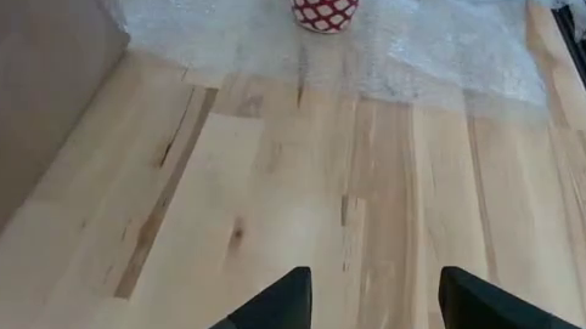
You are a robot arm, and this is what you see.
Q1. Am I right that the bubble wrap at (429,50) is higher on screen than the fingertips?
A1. yes

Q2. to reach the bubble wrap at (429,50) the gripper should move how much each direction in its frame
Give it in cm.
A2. 7.7 centimetres right, 7.9 centimetres up, 35.0 centimetres forward

